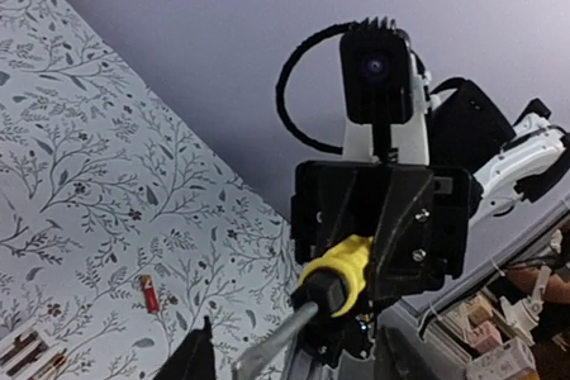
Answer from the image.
Does the red-orange battery located at <147, 285> fall short of being as close to the camera as the screwdriver located at <332, 279>? Answer in JSON. Answer: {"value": "yes"}
In this photo, which edge of the screwdriver located at <332, 279> faces toward the red-orange battery located at <147, 285>: right or left? Answer in JSON. Answer: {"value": "left"}
To drop the red-orange battery located at <147, 285> out of the shot soonest, which way should the camera pan, right or left? Answer in JSON. Answer: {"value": "right"}
